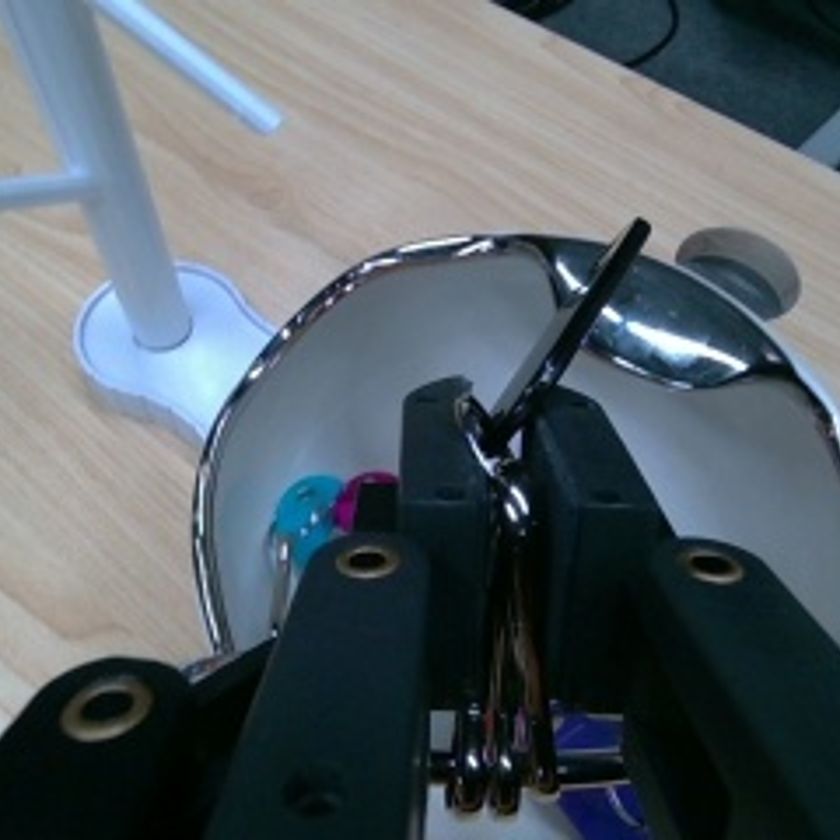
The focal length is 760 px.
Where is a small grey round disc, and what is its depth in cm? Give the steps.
Pixel: (740, 267)
Opposite edges: (696, 234), (796, 299)
Apparent size = sqrt((796 - 696)**2 + (299 - 234)**2) = 119 px
True size ~ 4.8 cm
Distance from the camera = focal length * true size / apparent size = 760 * 4.8 / 119 = 30.7 cm
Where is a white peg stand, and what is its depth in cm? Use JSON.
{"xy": [103, 173], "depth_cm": 19.3}
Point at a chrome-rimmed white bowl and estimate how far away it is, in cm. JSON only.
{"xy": [232, 421], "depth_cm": 15.5}
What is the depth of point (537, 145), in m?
0.335
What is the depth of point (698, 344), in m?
0.136
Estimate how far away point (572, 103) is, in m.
0.351
